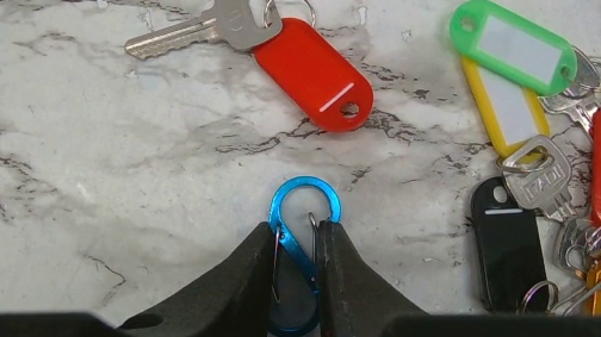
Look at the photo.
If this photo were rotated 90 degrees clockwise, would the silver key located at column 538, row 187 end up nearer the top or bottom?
bottom
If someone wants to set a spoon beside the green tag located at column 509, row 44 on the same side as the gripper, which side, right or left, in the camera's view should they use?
left
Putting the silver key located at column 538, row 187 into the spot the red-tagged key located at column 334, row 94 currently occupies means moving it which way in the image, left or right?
left
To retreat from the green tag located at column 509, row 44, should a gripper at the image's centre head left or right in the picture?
left
